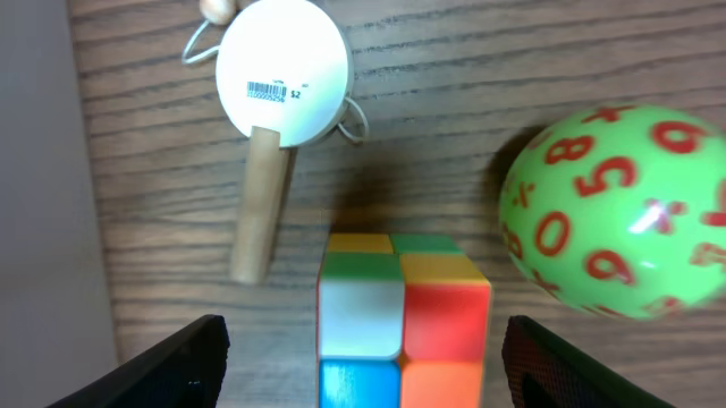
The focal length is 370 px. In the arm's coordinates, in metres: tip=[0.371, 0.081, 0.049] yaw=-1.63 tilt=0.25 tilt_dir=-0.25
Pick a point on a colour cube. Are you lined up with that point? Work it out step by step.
Colour cube: pixel (404, 290)
Going straight down, the gripper lands at: (358, 328)
Gap right in the image ~ 0.012 m
Gap up in the image ~ 0.010 m
Image right, in the arm's axes = (cos(yaw), sin(yaw)) = (cos(-1.63), sin(-1.63)) = (-0.059, -0.998)
Image up, in the arm's axes = (-sin(yaw), cos(yaw)) = (0.998, -0.059)
Move = gap right * image right + gap up * image up = 0.012 * (-0.059, -0.998) + 0.010 * (0.998, -0.059) = (0.009, -0.013) m
Goal = tip + move = (0.371, 0.081) + (0.009, -0.013) = (0.380, 0.068) m
Distance to move = sqrt(0.009**2 + (-0.013)**2) = 0.016 m
Lined up (within 0.02 m)? 0.016 < 0.02, so yes
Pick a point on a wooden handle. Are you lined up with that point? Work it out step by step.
Wooden handle: pixel (266, 170)
Going straight down, the gripper lands at: (358, 328)
Gap right in the image ~ -0.031 m
Gap up in the image ~ 0.038 m
Image right, in the arm's axes = (cos(yaw), sin(yaw)) = (cos(-1.63), sin(-1.63)) = (-0.059, -0.998)
Image up, in the arm's axes = (-sin(yaw), cos(yaw)) = (0.998, -0.059)
Move = gap right * image right + gap up * image up = -0.031 * (-0.059, -0.998) + 0.038 * (0.998, -0.059) = (0.040, 0.029) m
Goal = tip + move = (0.371, 0.081) + (0.040, 0.029) = (0.411, 0.110) m
Distance to move = sqrt(0.040**2 + 0.029**2) = 0.049 m
Lined up (within 0.02 m)? 0.049 >= 0.02, so no
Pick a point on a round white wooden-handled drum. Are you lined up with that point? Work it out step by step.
Round white wooden-handled drum: pixel (284, 58)
Going straight down, the gripper lands at: (358, 328)
Gap right in the image ~ -0.024 m
Gap up in the image ~ 0.076 m
Image right, in the arm's axes = (cos(yaw), sin(yaw)) = (cos(-1.63), sin(-1.63)) = (-0.059, -0.998)
Image up, in the arm's axes = (-sin(yaw), cos(yaw)) = (0.998, -0.059)
Move = gap right * image right + gap up * image up = -0.024 * (-0.059, -0.998) + 0.076 * (0.998, -0.059) = (0.077, 0.019) m
Goal = tip + move = (0.371, 0.081) + (0.077, 0.019) = (0.448, 0.100) m
Distance to move = sqrt(0.077**2 + 0.019**2) = 0.079 m
Lined up (within 0.02 m)? 0.079 >= 0.02, so no
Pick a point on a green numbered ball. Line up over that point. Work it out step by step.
Green numbered ball: pixel (614, 198)
Going straight down, the gripper lands at: (358, 328)
Gap right in the image ~ 0.062 m
Gap up in the image ~ 0.036 m
Image right, in the arm's axes = (cos(yaw), sin(yaw)) = (cos(-1.63), sin(-1.63)) = (-0.059, -0.998)
Image up, in the arm's axes = (-sin(yaw), cos(yaw)) = (0.998, -0.059)
Move = gap right * image right + gap up * image up = 0.062 * (-0.059, -0.998) + 0.036 * (0.998, -0.059) = (0.032, -0.064) m
Goal = tip + move = (0.371, 0.081) + (0.032, -0.064) = (0.403, 0.017) m
Distance to move = sqrt(0.032**2 + (-0.064)**2) = 0.072 m
Lined up already (within 0.02 m)? 0.072 >= 0.02, so no
